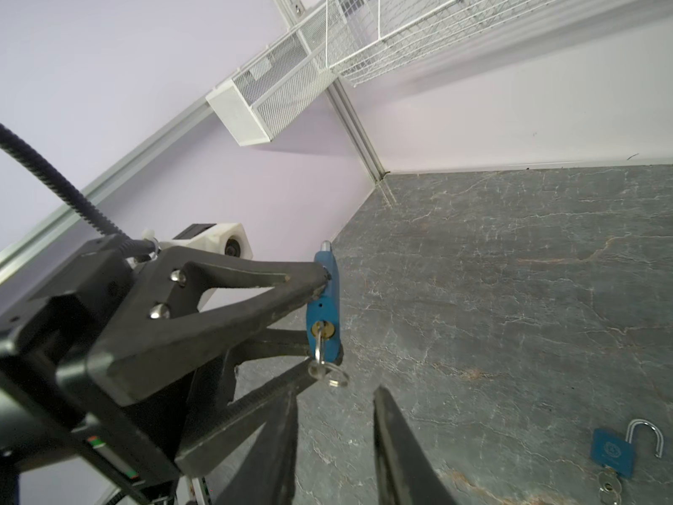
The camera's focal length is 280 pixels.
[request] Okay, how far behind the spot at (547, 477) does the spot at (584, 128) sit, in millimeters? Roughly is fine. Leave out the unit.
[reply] 181
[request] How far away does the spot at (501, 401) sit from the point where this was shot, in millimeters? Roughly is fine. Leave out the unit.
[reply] 313
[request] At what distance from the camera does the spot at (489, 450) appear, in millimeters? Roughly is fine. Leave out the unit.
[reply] 292
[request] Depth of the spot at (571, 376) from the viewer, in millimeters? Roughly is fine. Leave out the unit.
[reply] 295
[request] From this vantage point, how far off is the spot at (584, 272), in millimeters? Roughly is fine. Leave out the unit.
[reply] 349
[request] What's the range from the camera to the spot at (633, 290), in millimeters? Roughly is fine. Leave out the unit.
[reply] 312
